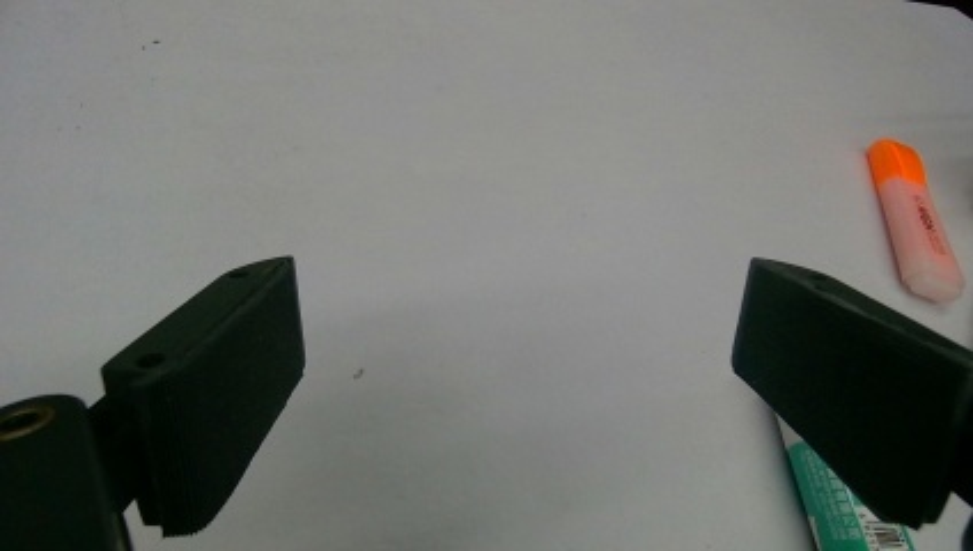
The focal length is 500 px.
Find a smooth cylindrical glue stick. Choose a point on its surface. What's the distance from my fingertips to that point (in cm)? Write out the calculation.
Where the fingertips would meet: pixel (531, 304), depth ≈ 11.2 cm
Smooth cylindrical glue stick: pixel (930, 274), depth ≈ 24.1 cm
Ahead = object depth - fingertip depth = 24.1 - 11.2 = 12.9 cm
Right of the fingertips ≈ 20.7 cm
Down from the fingertips ≈ -0.7 cm
Distance = sqrt(ahead^2 + right^2 + down^2) = sqrt(12.9^2 + 20.7^2 + (-0.7)^2) = 24.4 cm
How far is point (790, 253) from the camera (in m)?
0.244
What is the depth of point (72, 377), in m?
0.141
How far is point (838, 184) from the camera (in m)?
0.289
